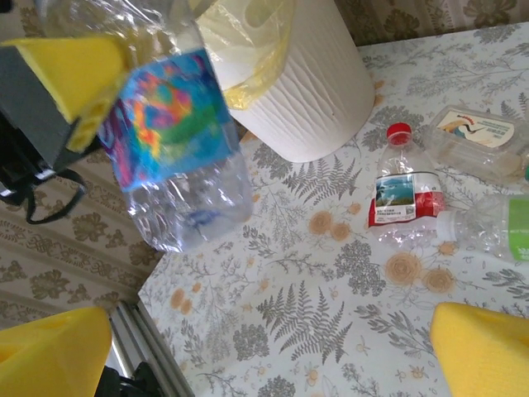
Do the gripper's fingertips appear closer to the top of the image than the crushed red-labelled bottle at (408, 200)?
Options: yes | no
no
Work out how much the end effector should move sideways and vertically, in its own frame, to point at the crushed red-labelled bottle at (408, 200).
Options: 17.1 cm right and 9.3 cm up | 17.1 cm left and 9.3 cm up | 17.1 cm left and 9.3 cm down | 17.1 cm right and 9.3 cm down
17.1 cm right and 9.3 cm down
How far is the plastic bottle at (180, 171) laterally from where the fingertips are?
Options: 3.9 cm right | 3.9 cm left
3.9 cm left
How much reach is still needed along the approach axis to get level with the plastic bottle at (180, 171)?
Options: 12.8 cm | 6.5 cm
6.5 cm
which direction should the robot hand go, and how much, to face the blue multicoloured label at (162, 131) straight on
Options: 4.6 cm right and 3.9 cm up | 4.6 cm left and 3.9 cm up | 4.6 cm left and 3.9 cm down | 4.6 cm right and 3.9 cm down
4.6 cm left and 3.9 cm up
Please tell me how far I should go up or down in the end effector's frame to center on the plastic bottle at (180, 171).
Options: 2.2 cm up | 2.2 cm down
2.2 cm up
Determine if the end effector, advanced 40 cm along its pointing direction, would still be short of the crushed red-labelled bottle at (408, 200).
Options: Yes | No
No
